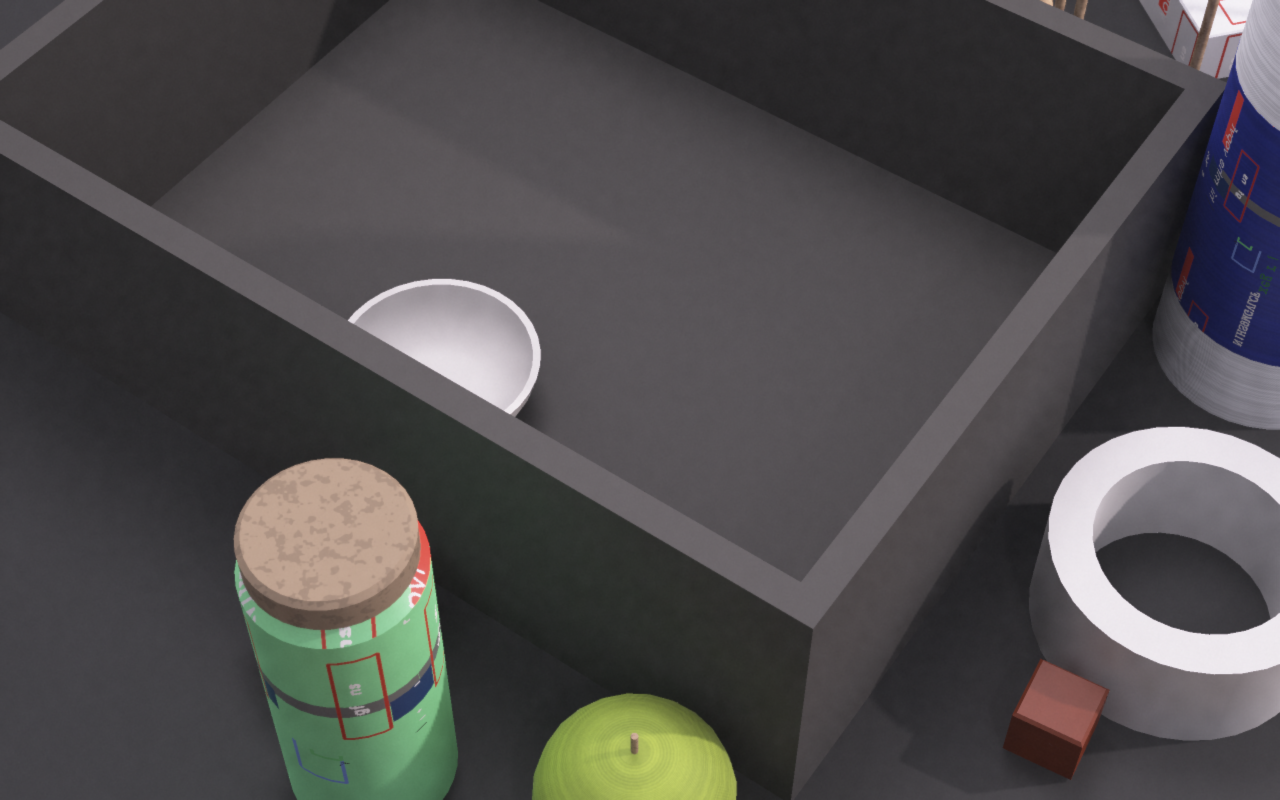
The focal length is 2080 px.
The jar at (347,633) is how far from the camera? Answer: About 0.633 meters.
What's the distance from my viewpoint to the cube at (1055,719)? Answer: It's 0.740 meters away.
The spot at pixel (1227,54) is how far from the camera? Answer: The camera is 0.965 meters from the spot at pixel (1227,54).
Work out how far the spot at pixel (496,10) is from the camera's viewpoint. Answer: It's 1.001 meters away.
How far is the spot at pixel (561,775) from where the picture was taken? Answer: Depth: 0.693 meters.
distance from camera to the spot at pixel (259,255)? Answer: It's about 0.905 meters away.
